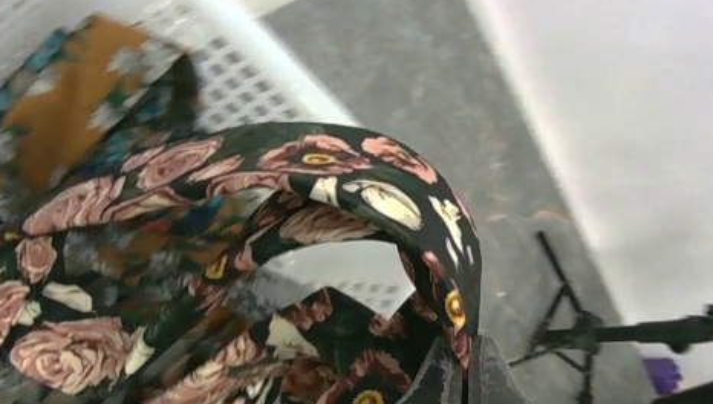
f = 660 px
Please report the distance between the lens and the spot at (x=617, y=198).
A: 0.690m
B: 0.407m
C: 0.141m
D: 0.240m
A
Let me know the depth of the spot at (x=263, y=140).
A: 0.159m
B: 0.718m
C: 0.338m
A
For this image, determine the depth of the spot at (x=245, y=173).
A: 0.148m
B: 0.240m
A
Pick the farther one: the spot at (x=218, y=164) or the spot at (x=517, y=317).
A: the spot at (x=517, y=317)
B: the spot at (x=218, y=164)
A
